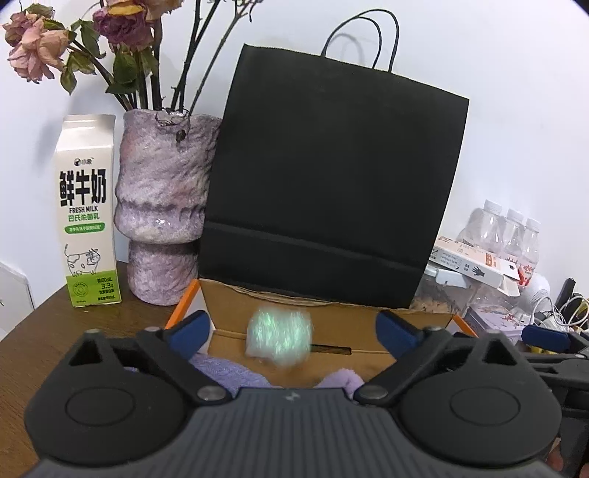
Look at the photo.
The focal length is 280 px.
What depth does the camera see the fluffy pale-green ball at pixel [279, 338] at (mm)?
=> ~268 mm.
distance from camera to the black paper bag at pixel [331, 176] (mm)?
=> ~266 mm.
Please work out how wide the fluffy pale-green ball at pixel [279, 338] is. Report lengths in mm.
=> ~70 mm.
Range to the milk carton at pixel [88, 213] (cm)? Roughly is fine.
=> ~24 cm.
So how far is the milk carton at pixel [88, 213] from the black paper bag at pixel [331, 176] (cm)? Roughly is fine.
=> ~27 cm.
